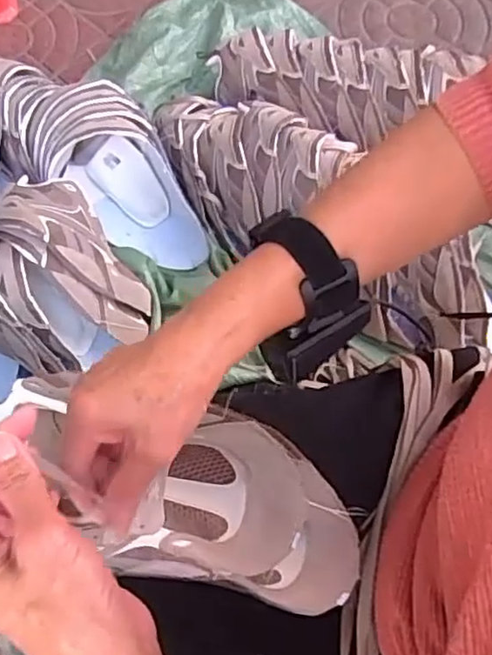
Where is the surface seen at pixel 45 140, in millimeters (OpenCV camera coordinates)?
(-270, -251, 784)

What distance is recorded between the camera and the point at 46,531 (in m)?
0.261

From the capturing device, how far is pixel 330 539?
1.328ft

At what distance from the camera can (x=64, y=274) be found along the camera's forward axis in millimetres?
743

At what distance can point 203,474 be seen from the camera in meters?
0.399

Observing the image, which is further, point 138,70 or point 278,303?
point 138,70

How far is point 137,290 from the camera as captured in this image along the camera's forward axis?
80.7cm

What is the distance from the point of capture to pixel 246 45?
2.884 ft

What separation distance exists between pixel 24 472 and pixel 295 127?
64.8 cm

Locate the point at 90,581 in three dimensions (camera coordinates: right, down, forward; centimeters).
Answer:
(-6.7, 10.7, 25.7)

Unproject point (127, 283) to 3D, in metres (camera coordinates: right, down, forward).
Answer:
(-0.161, -0.060, 0.801)

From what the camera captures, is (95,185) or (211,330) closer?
(211,330)

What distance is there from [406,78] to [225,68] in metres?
0.244

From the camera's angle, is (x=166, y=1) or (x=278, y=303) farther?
(x=166, y=1)

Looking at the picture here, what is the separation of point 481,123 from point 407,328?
0.529 m

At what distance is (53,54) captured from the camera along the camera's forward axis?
1005 mm

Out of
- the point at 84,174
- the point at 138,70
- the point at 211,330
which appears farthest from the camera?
the point at 138,70

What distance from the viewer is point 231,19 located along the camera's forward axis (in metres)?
1.016

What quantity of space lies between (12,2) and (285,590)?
41.58 inches

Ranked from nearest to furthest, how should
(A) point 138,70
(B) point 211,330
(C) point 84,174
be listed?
(B) point 211,330 → (C) point 84,174 → (A) point 138,70

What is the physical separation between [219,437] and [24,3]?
3.212 ft

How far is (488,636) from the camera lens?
10.30 inches

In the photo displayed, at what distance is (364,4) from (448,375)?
0.878 m
